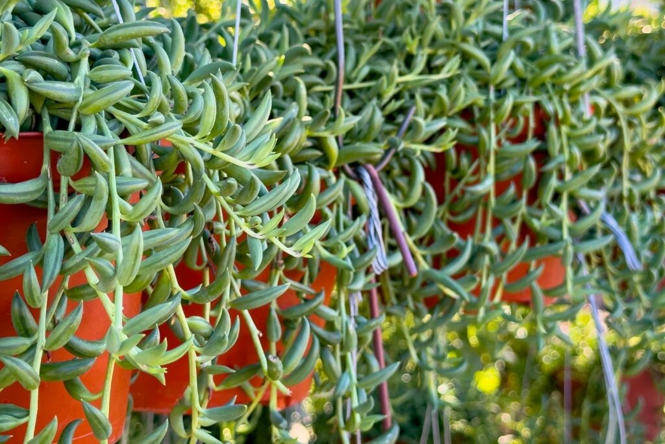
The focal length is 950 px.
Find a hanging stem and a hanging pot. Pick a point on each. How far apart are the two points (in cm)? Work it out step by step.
Hanging stem: pixel (380, 358), depth ~ 68.7 cm
Hanging pot: pixel (232, 357), depth ~ 65.8 cm
Gap across the image ~ 10.4 cm
Depth gap = 68.7 - 65.8 = 2.9 cm
Straight-line distance = sqrt(gap across the image**2 + depth gap**2) = sqrt(10.4**2 + 2.9**2) = 10.8 cm
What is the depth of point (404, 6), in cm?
79.2
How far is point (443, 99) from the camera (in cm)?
71.6
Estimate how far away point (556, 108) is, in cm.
76.2
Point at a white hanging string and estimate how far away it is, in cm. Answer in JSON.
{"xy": [374, 224], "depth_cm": 67.6}
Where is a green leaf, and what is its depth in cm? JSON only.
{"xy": [258, 298], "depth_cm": 57.1}
